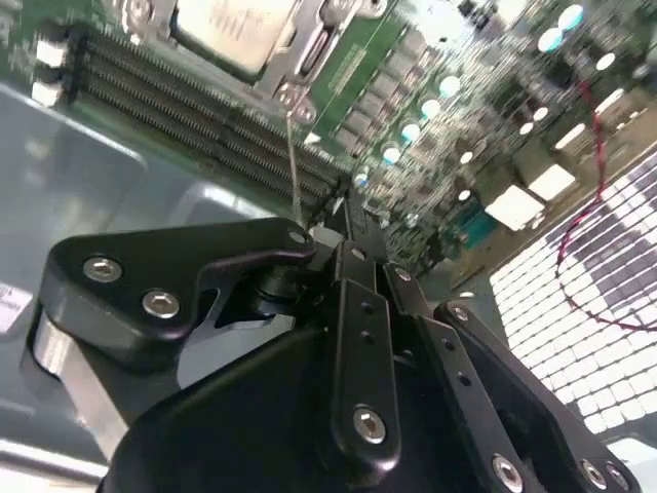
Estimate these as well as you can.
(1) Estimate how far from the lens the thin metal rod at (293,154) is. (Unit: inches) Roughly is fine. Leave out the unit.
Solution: 8
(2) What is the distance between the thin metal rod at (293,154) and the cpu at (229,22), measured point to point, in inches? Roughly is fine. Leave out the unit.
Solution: 3
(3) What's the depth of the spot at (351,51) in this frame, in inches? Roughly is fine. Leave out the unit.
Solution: 7
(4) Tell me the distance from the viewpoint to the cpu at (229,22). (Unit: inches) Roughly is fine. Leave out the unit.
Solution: 7
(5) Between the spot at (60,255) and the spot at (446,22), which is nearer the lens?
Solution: spot at (60,255)
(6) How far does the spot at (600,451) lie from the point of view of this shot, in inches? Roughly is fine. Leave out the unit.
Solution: 3
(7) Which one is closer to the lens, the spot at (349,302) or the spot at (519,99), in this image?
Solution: spot at (349,302)
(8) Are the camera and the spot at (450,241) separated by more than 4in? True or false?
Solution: True
